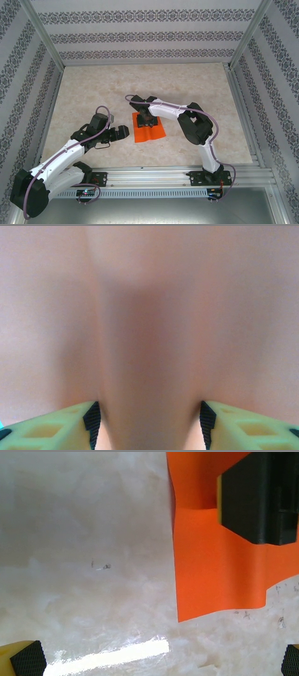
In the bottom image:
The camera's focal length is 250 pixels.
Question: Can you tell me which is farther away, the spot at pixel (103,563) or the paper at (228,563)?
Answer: paper at (228,563)

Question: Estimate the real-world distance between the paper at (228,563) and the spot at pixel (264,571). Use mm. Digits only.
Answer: 37

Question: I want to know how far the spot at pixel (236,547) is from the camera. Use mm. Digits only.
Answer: 216

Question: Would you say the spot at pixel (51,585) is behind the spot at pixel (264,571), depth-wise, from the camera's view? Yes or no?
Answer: no

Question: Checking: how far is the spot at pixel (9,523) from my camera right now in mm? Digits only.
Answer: 137

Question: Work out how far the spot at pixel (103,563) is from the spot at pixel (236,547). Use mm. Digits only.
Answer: 122

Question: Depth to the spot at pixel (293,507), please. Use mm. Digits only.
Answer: 135

